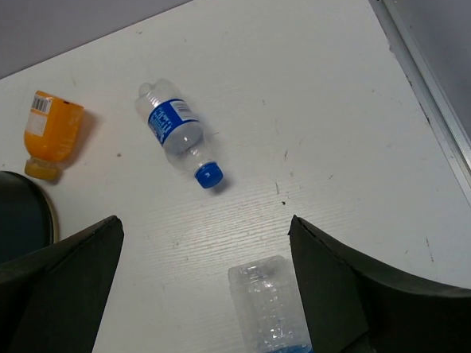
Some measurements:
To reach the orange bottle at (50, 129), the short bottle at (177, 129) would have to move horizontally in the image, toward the left.
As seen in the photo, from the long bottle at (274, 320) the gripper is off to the left.
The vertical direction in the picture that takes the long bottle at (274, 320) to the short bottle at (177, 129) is up.
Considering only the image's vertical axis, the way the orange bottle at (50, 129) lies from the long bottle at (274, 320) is up.
